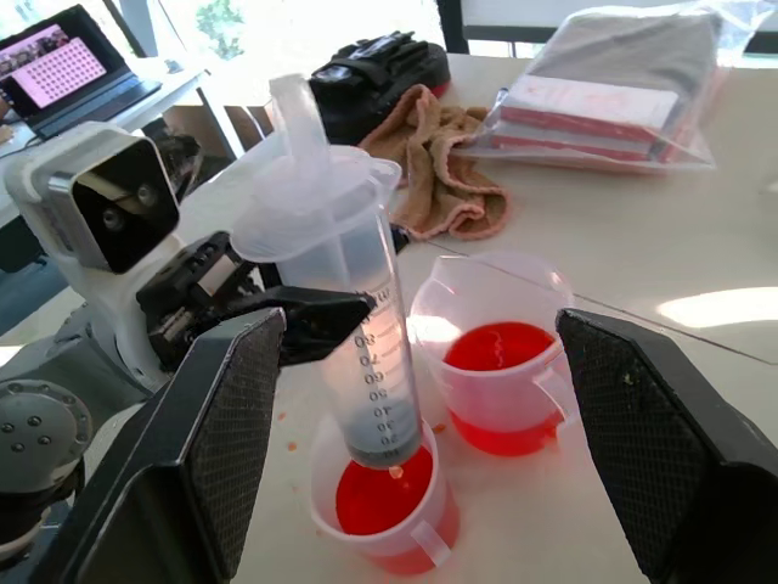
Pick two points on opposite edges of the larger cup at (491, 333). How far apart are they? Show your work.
Real size: about 13.2 cm
Opposite edges: (489, 253), (495, 453)
Apparent size = sqrt((495 - 489)^2 + (453 - 253)^2) = 200 px
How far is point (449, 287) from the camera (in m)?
0.318
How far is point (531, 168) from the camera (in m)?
0.546
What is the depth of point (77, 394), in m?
0.227
